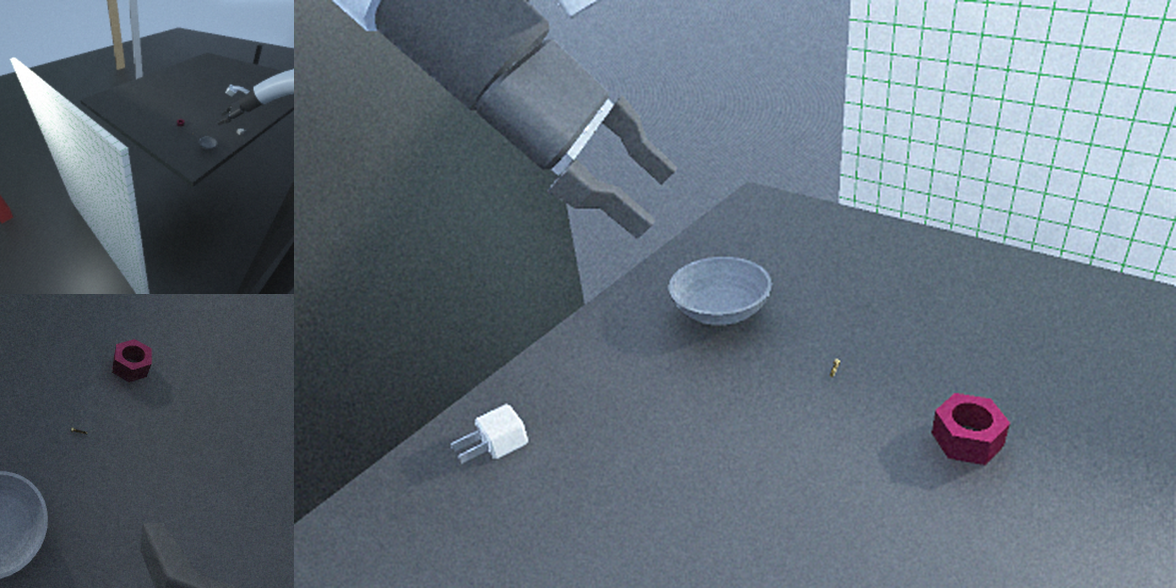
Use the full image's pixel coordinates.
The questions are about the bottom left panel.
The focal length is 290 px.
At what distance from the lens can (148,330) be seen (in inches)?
14.29

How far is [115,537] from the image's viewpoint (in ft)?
0.781

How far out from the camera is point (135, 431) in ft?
0.954

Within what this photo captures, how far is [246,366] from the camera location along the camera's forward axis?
1.209ft

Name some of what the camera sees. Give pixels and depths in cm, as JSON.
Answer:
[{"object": "nut", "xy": [132, 354], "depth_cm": 32.8}]

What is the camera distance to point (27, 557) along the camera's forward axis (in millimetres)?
191

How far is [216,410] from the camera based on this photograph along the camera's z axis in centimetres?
32.8
